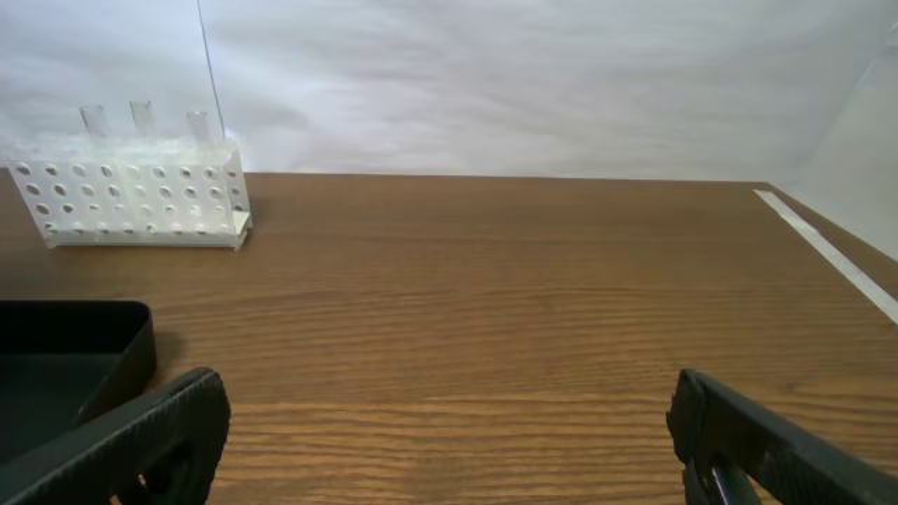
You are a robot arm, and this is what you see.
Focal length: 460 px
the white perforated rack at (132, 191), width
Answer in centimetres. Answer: 9.9 cm.
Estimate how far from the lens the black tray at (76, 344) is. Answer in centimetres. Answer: 31.0 cm.
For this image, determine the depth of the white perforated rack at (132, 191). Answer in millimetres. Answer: 410 mm.
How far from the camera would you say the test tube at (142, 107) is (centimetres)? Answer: 53.7 cm.
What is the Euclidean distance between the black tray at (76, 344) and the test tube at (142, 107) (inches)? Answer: 13.6 in.
